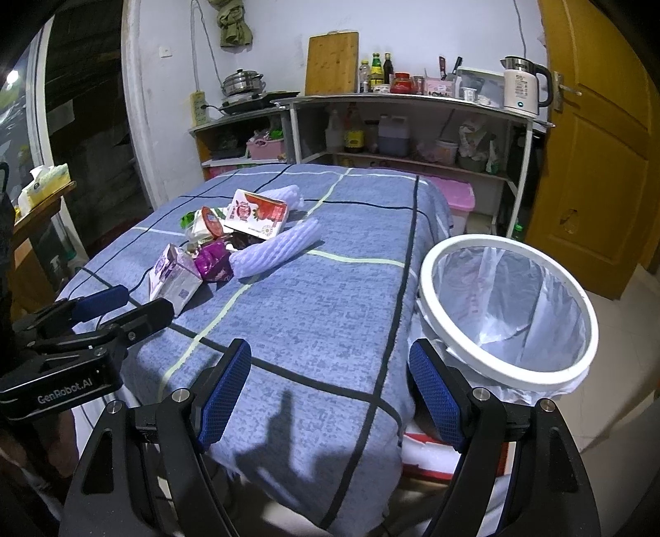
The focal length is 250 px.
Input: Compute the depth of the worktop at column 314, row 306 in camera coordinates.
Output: About 9.3 inches
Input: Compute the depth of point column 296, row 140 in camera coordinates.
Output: About 41.5 inches
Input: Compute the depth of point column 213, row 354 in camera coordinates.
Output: About 7.6 inches
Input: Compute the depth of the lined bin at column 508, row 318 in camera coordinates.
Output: About 13.4 inches
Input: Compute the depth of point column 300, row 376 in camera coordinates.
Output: About 7.1 inches
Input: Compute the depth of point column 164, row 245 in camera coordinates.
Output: About 14.3 inches
